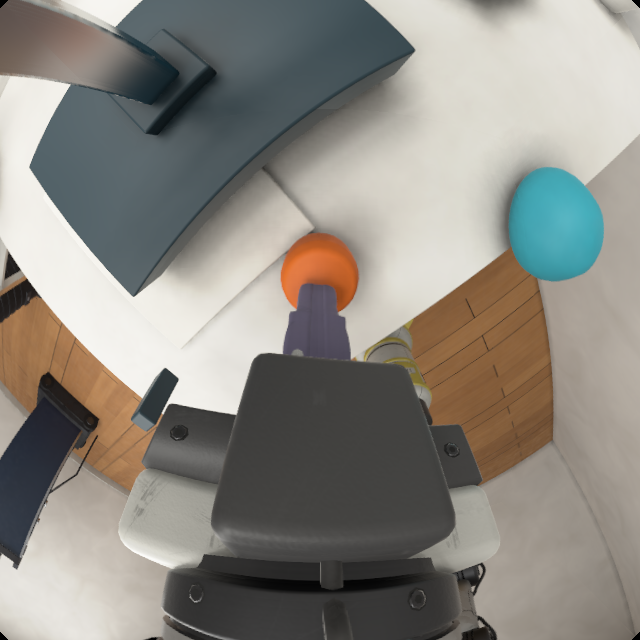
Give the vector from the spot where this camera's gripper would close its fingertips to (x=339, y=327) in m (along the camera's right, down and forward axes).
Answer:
(0.011, 0.018, -0.046)

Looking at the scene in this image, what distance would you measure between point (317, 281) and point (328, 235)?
0.043 meters

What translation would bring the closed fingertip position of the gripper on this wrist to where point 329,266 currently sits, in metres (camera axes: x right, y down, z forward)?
(0.008, -0.018, -0.006)

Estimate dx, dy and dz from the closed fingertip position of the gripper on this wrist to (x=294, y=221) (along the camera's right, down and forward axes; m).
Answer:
(-0.017, -0.059, 0.023)

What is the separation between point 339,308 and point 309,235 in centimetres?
5.7

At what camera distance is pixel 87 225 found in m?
0.129

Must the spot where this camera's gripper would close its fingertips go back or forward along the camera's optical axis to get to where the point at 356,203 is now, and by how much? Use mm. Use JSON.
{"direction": "forward", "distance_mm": 21}

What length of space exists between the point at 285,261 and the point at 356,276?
0.047 meters

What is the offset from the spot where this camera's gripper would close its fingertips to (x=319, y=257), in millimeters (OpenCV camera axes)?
(2, -23, -7)

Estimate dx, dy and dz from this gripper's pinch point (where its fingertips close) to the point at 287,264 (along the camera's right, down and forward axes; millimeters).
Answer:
(-18, -20, -1)

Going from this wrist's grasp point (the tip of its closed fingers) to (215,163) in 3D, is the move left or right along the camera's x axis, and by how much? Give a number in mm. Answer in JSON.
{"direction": "left", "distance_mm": 54}

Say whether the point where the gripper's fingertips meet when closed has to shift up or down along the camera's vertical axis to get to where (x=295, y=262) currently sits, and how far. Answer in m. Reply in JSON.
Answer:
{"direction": "up", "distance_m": 0.021}

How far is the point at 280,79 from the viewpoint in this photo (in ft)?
0.325

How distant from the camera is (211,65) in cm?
9.0

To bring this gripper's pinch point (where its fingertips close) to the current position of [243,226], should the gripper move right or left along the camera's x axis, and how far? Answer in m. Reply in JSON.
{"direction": "left", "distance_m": 0.056}

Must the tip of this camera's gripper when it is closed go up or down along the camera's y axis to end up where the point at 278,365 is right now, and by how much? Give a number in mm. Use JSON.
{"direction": "down", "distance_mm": 23}

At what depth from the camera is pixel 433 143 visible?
163 millimetres

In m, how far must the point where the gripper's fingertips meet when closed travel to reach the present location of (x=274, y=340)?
0.096

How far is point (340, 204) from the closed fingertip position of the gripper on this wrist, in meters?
0.077

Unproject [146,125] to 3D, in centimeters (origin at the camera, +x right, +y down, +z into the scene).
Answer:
(-9.2, -10.3, 9.5)
